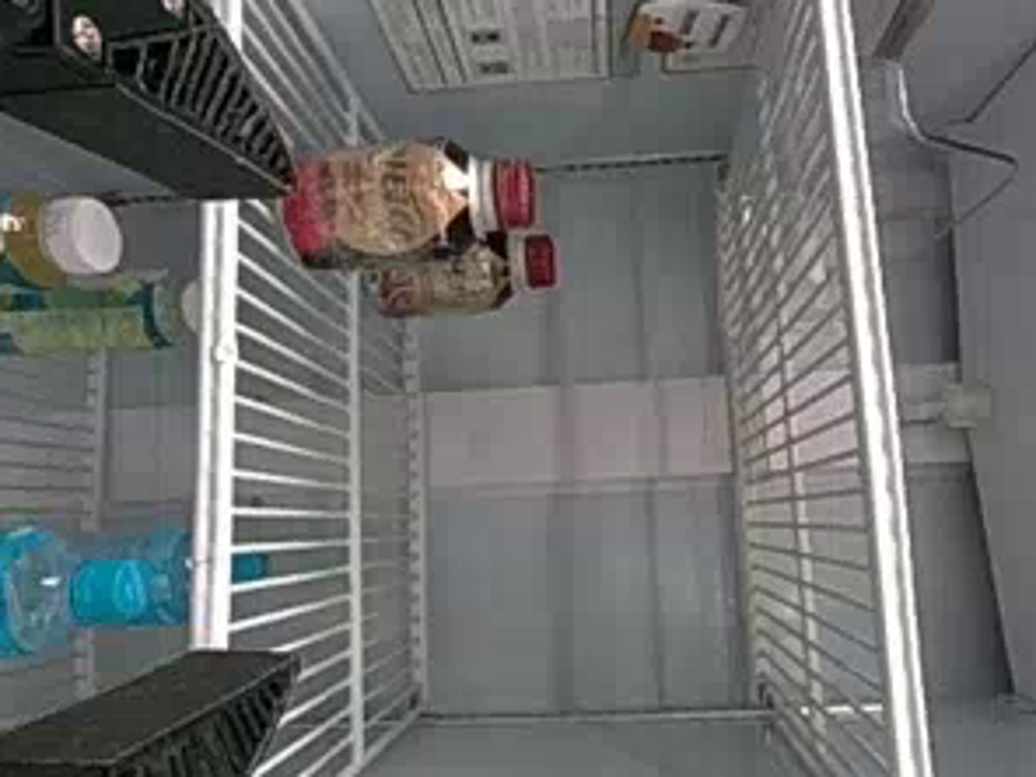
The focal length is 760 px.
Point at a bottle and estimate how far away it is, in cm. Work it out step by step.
Pixel: (15, 236)
Endpoints: (28, 194), (28, 285)
Apparent size = 285 - 194 = 91 px
Real size ≈ 4.7 cm
Depth = focal length × real size / apparent size = 760 × 4.7 / 91 = 39.3 cm
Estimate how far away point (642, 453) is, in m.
0.649
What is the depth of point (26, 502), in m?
0.599
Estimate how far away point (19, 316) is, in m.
0.507
